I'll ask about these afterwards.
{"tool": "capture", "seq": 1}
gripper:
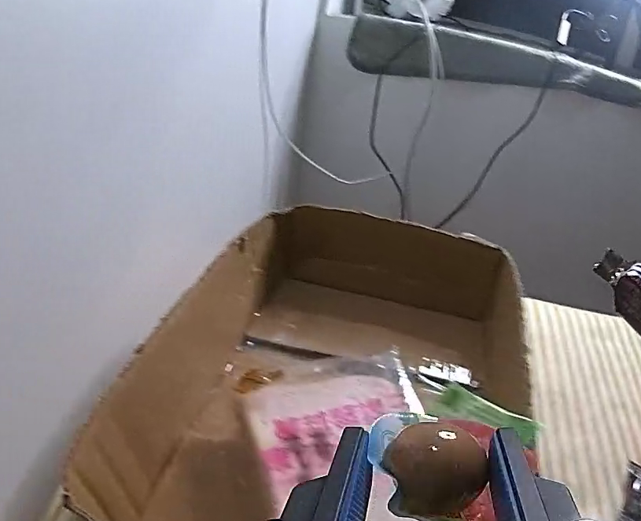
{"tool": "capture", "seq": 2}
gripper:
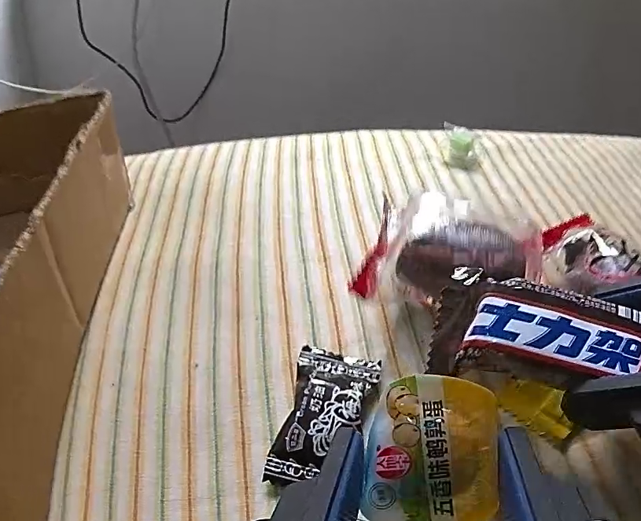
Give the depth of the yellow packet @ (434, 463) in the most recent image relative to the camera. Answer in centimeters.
10.5 cm
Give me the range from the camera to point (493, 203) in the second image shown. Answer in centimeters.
23.9 cm
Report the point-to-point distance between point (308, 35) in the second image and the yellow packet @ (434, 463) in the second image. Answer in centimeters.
55.9 cm
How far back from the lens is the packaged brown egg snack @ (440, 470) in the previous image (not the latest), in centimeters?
10.3 cm
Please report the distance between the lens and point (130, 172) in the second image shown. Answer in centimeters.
27.3 cm
